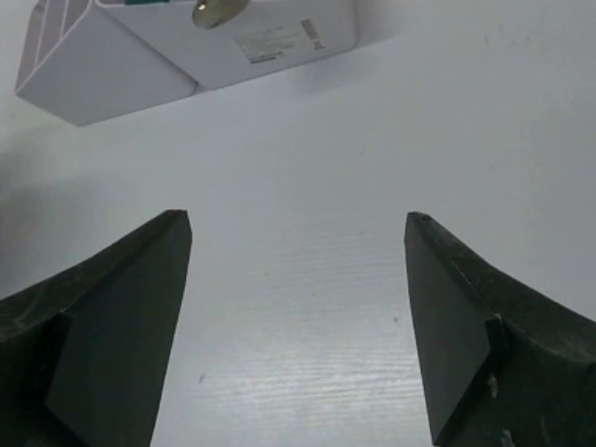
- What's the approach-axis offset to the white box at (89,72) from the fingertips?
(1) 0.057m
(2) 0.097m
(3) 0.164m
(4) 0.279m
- 4
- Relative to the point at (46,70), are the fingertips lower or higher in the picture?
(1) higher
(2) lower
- 2
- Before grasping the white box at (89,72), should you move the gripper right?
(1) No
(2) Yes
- 1
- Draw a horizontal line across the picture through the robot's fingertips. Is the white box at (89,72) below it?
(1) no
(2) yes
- 1
